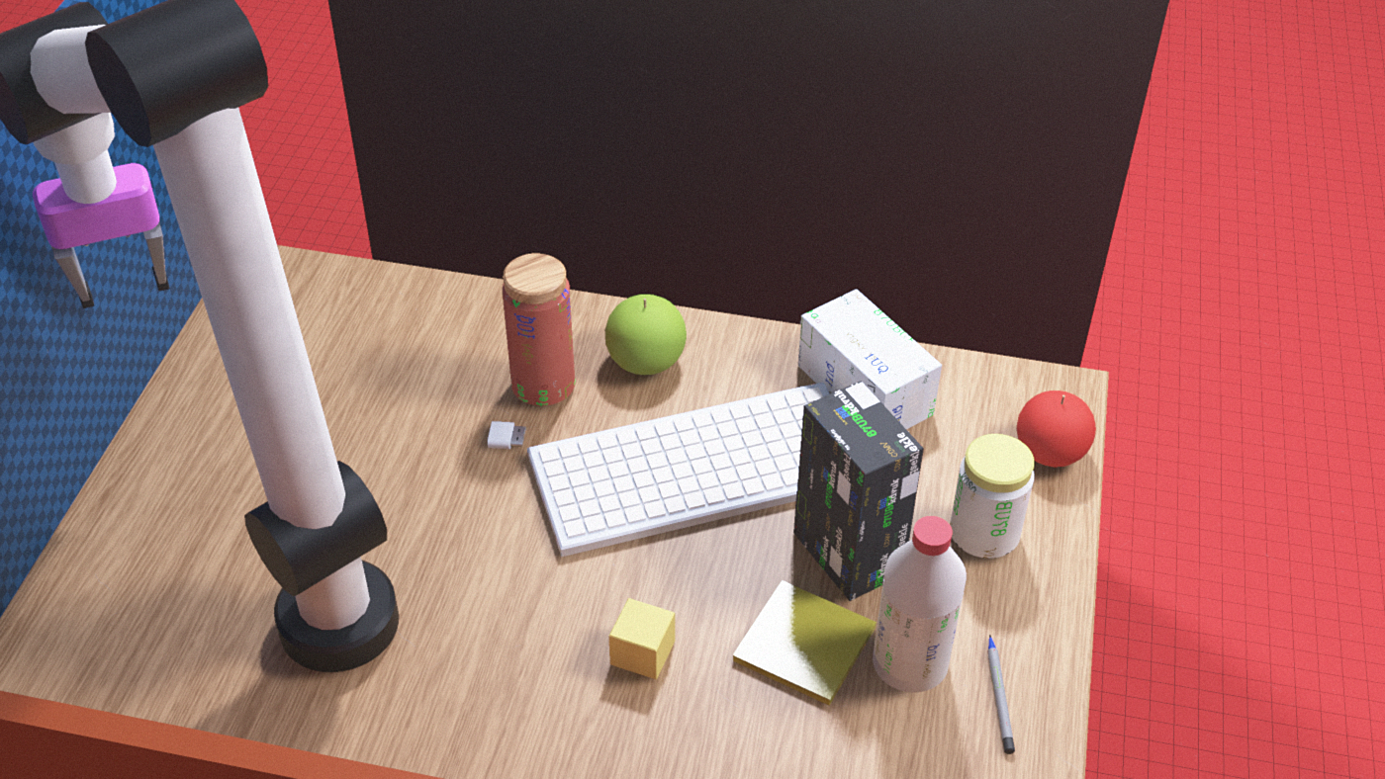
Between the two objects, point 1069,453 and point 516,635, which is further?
point 1069,453

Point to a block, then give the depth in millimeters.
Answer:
[642, 639], 1392 millimeters

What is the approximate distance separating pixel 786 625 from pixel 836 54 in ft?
2.458

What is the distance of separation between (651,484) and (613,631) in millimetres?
191

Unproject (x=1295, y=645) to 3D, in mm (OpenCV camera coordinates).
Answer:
(816, 346, 2253)

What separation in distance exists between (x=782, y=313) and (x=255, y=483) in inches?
33.43

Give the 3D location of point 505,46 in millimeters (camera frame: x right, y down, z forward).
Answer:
(-224, -410, 1994)

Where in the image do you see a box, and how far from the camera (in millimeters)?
[855, 486], 1377 millimeters

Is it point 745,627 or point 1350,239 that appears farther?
point 1350,239

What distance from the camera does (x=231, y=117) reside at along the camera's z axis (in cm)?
109.1

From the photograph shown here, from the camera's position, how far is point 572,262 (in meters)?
2.219

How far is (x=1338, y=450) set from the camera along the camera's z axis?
2.505 meters

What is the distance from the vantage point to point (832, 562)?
1.475 meters

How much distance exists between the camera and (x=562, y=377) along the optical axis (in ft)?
5.301

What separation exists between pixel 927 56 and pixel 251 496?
0.888 m

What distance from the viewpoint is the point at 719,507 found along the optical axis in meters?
1.531

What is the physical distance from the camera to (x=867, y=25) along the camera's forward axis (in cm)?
186.6

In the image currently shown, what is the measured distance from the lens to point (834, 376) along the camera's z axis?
5.336 ft

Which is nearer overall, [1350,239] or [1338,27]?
[1350,239]
